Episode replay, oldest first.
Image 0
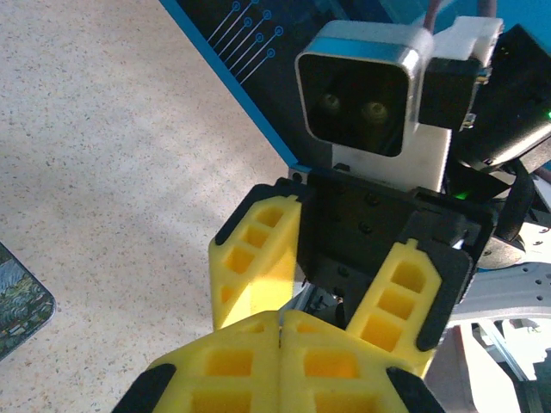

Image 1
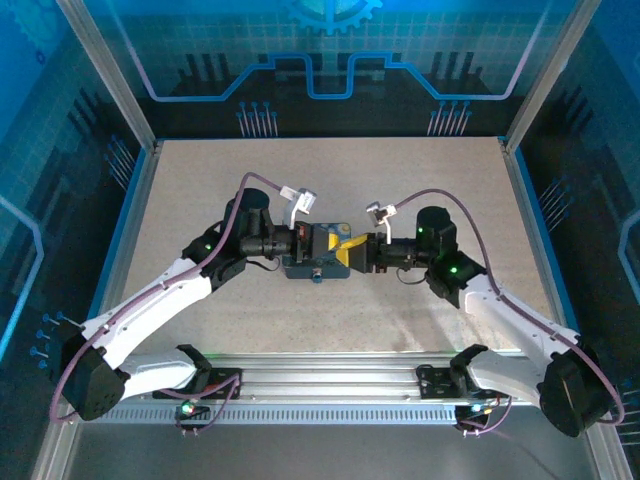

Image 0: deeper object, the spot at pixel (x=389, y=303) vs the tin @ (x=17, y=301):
The tin @ (x=17, y=301)
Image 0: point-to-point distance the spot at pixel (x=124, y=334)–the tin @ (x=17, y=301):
126 millimetres
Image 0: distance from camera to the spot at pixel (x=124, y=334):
327 millimetres
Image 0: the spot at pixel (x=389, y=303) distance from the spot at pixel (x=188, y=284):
330 millimetres
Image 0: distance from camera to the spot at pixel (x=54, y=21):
439 millimetres
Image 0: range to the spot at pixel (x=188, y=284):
403 millimetres
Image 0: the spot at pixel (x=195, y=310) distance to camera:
393 millimetres
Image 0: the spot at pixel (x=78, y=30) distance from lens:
460 millimetres
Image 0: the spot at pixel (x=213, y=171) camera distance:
526 millimetres
